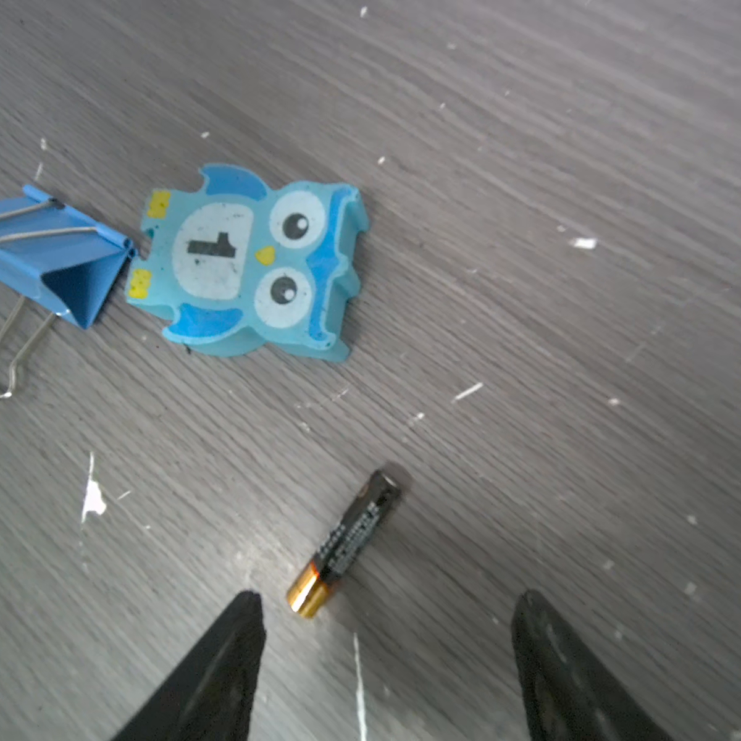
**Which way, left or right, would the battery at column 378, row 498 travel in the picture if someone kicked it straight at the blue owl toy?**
Left

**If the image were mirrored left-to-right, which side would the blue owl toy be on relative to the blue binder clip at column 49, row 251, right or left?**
Left

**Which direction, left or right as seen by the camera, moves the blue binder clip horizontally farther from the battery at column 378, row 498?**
Left

